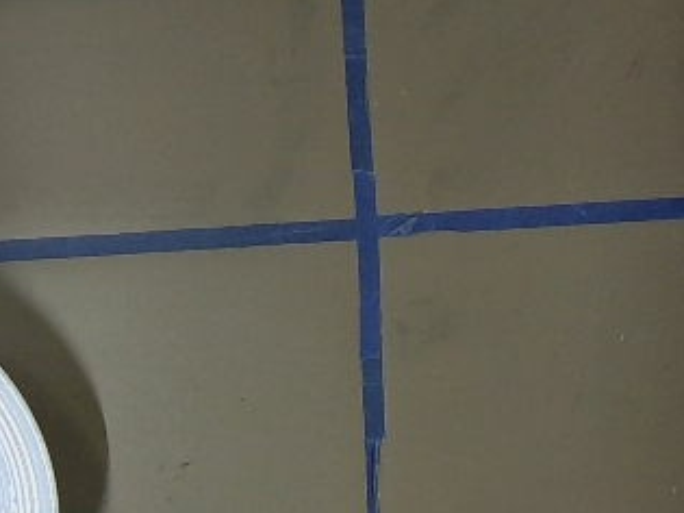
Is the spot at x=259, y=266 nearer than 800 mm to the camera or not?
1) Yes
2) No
1
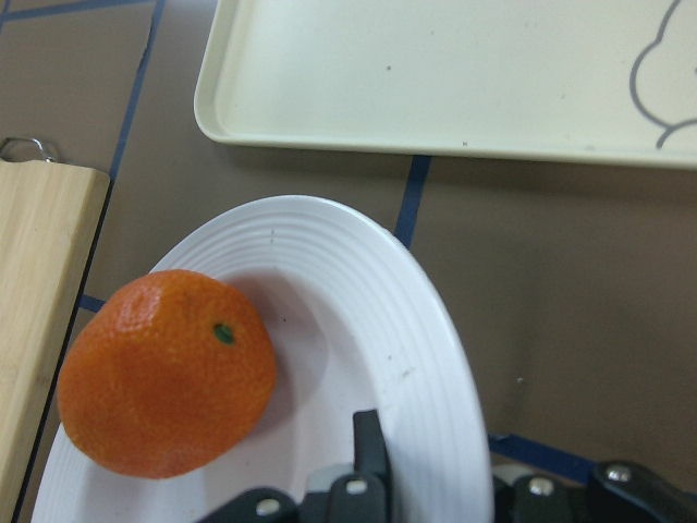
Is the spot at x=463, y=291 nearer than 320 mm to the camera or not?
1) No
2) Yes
2
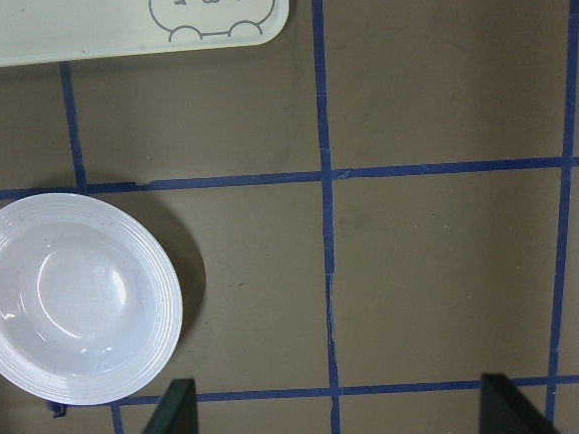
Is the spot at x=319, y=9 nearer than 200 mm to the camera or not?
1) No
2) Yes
1
